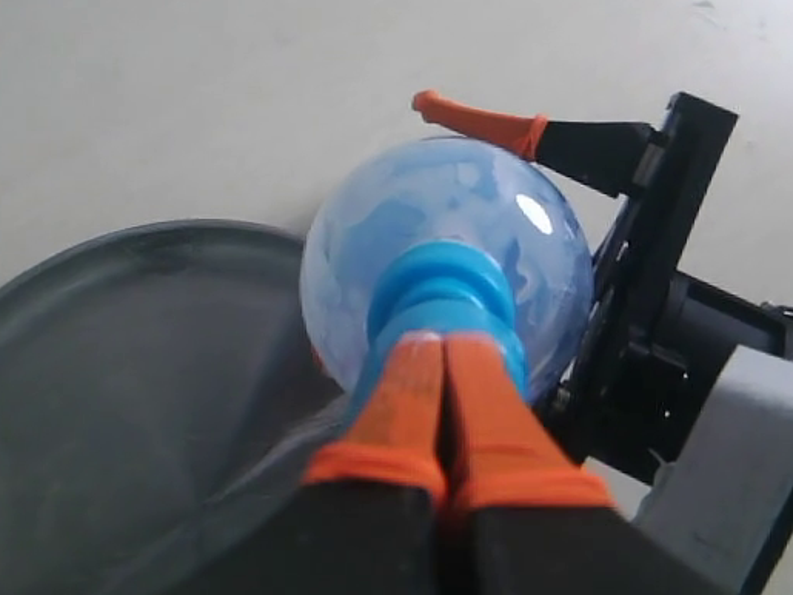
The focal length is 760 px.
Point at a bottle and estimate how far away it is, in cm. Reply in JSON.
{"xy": [456, 210], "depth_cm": 18.5}
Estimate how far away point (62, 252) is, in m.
0.348
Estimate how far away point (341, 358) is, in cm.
18.6
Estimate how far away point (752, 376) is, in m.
0.167
